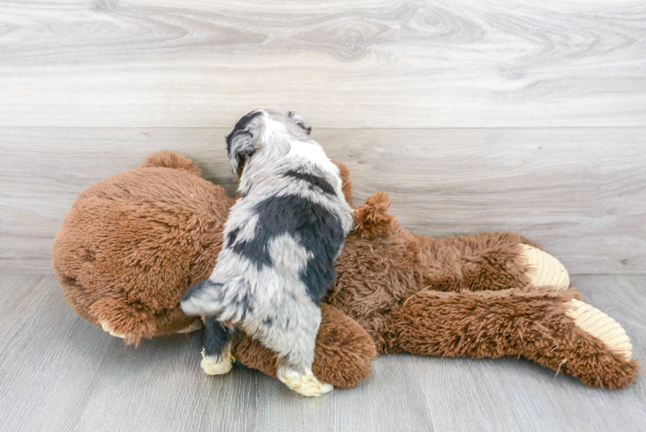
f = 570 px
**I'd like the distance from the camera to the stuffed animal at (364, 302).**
approx. 70.5 cm

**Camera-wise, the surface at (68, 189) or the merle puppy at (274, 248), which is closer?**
the merle puppy at (274, 248)

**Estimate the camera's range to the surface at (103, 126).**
approx. 78.4 cm

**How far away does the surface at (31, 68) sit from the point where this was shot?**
approx. 75.8 cm

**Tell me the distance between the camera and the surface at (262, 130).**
approx. 68.1 cm

